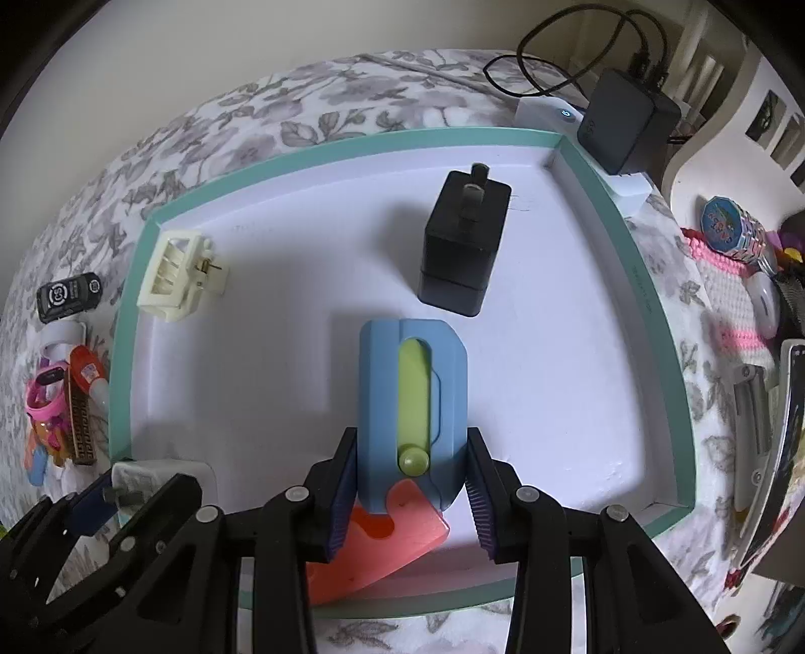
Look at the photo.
how long is the green slider actually, not in the image
(A) 1.9 in
(B) 3.1 in
Answer:
(A)
Quick check: width of the green slider?
Answer:
0.4 in
what's the real distance the green slider seen at (x=413, y=403) to the black cube charger seen at (x=463, y=247)
(A) 1.1 in
(B) 2.2 in
(C) 9.5 in
(D) 4.6 in
Answer:
(B)
